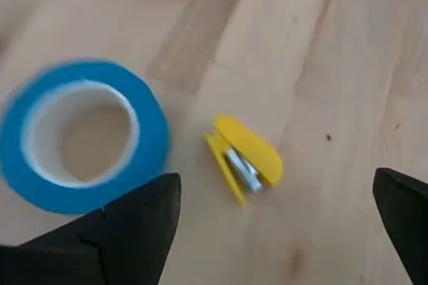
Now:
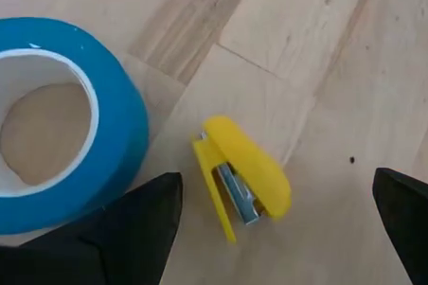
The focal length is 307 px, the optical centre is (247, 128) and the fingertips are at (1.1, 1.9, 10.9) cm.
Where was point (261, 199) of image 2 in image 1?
[262, 172]
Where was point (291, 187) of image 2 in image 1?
[283, 161]
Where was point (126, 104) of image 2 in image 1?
[156, 114]
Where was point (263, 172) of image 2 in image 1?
[262, 154]
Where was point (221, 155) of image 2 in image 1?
[228, 144]
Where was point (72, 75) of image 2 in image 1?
[116, 99]
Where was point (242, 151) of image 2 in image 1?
[244, 139]
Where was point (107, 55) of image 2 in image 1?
[139, 82]
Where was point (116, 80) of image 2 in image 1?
[147, 99]
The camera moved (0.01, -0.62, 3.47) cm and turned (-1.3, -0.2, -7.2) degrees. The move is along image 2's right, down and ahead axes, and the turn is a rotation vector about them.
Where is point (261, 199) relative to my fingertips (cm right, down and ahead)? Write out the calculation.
Match in image 1: (262, 172)
Lens distortion: small
With the camera's turn undone = (262, 172) rotated by (1.3, 0.2, 7.2) degrees = (258, 167)
Shift in y = 167 - 199 = -32 px
Pixels from centre = 167 - 128 = 39 px
Depth = (focal length * move down - pixels from centre * move ahead) / shift = (307 * (-0.62) - 39 * 3.47) / (-32) = (-190.34 - 135.33) / (-32) = -325.67 / (-32) = 10.2 cm
Right of the camera = (x - centre x) * depth / focal length = (261 - 247) * 10.2 / 307 = 0.5 cm
Down from the camera = (y - centre y) * depth / focal length = (199 - 128) * 10.2 / 307 = 2.4 cm
Offset = (right, down, depth) - fingertips = (0.5, 2.4, 10.2) - (1.1, 1.9, 10.9) = (-0.6, 0.5, -0.7) cm
Between the fingers? yes
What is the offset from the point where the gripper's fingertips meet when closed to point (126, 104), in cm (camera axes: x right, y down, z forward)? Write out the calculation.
Match in image 1: (156, 114)
Lens distortion: small
With the camera's turn undone = (156, 114) rotated by (1.3, 0.2, 7.2) degrees = (160, 96)
Shift in x = 160 - 126 = 34 px
Pixels from centre = 160 - 247 = -87 px
Depth = (focal length * move right - pixels from centre * move ahead) / shift = (307 * 0.01 - (-87) * 3.47) / 34 = (3.07 - (-301.89)) / 34 = 304.96 / 34 = 9.0 cm
Right of the camera = (x - centre x) * depth / focal length = (126 - 247) * 9.0 / 307 = -3.5 cm
Down from the camera = (y - centre y) * depth / focal length = (104 - 128) * 9.0 / 307 = -0.7 cm
Offset = (right, down, depth) - fingertips = (-3.5, -0.7, 9.0) - (1.1, 1.9, 10.9) = (-4.6, -2.6, -1.9) cm
Between the fingers? no
